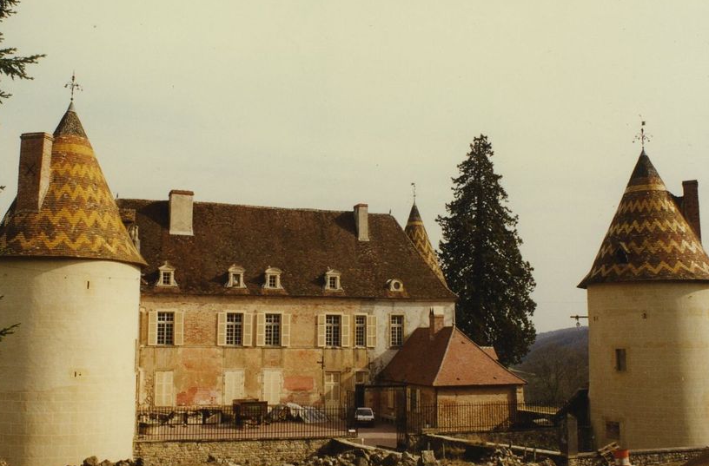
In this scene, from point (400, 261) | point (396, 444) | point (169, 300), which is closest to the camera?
point (396, 444)

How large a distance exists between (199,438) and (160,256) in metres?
9.28

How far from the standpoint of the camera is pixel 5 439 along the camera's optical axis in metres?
19.3

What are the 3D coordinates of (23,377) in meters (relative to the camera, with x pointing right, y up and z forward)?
(-8.70, -3.82, 19.54)

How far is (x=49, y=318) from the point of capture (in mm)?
19822

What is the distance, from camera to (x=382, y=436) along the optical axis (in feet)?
85.4

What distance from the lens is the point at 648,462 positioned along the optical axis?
914 inches

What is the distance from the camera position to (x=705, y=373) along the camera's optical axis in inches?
998

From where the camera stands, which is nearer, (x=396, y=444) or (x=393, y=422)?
(x=396, y=444)

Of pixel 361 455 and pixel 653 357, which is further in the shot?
pixel 653 357

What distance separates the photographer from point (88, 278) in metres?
20.4

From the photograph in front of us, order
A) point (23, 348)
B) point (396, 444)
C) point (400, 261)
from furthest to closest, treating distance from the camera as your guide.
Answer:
point (400, 261)
point (396, 444)
point (23, 348)

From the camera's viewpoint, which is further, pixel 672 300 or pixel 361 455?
pixel 672 300

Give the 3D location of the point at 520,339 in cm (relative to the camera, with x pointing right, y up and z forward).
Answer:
(839, -539, 3878)

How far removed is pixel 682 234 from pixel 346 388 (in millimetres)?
14167

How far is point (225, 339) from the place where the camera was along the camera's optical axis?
29.9 m

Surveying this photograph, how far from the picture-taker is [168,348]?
2881 centimetres

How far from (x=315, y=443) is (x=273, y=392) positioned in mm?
6436

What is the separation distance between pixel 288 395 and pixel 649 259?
14562 mm

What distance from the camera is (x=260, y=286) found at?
3108 centimetres

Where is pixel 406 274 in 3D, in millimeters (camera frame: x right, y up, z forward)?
(2303, -1864, 34015)

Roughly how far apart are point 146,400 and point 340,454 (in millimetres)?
9174

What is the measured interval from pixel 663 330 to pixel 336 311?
500 inches
